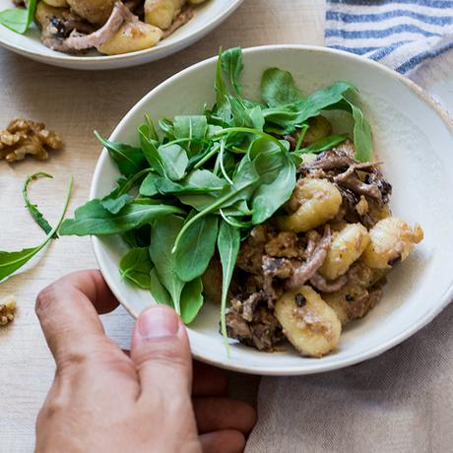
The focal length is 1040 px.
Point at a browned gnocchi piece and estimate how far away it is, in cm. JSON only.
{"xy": [308, 321], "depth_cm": 45.4}
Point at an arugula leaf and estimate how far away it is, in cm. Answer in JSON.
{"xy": [226, 266], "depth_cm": 46.0}
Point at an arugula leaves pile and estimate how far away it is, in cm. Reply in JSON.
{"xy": [211, 181], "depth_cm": 48.3}
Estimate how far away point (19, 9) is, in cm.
60.2
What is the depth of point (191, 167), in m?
0.49
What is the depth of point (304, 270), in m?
0.46
